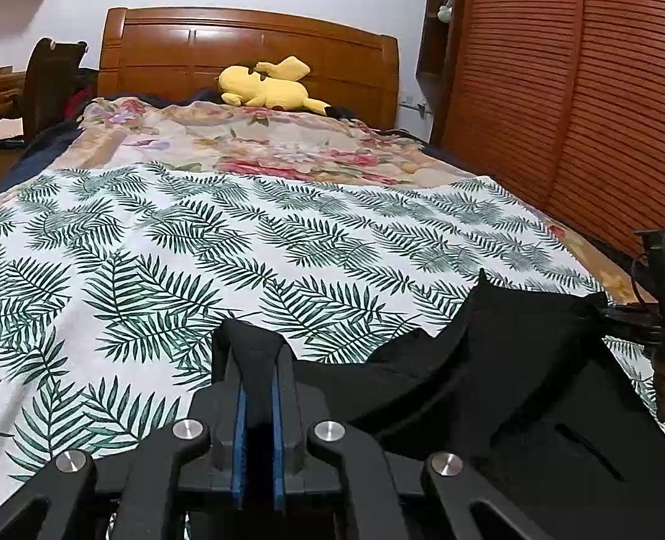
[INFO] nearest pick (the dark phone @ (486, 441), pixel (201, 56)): not in frame
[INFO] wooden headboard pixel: (181, 47)
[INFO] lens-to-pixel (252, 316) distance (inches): 15.4
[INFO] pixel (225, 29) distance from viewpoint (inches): 52.3
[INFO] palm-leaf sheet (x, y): (125, 270)
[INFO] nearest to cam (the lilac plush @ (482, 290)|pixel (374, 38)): not found
